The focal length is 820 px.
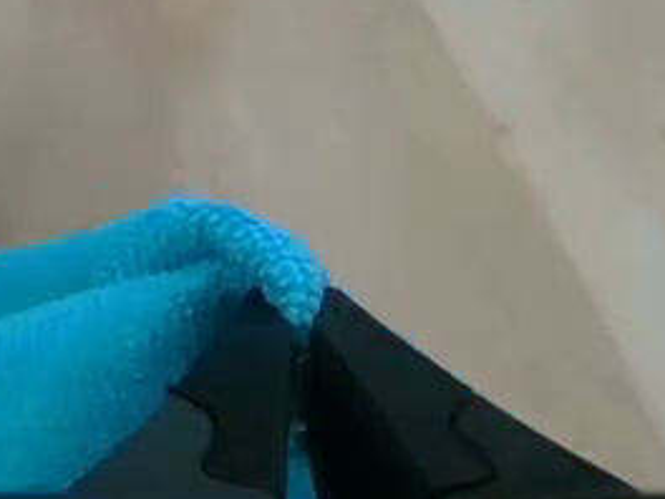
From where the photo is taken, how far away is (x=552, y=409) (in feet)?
0.61

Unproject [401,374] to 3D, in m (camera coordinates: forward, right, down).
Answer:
(0.081, 0.006, 0.012)

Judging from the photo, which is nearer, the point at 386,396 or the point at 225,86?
the point at 386,396

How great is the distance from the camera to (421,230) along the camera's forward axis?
0.715 ft

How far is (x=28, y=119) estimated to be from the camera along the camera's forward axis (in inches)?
9.38

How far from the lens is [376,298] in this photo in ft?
0.66

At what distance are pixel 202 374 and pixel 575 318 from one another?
5.56 inches

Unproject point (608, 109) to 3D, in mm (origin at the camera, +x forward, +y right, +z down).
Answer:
(255, 81, -42)

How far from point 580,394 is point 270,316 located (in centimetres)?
11.3

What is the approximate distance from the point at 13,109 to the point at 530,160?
0.506ft

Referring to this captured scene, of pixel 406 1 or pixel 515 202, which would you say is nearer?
pixel 515 202

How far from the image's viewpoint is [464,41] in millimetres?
276

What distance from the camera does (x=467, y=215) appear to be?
22.2cm

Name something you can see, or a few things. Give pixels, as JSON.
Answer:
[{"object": "blue towel", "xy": [248, 253]}]

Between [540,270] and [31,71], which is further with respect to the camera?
[31,71]

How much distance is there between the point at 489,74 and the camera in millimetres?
263

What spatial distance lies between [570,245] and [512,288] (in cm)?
2.2

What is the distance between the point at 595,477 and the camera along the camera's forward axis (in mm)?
65
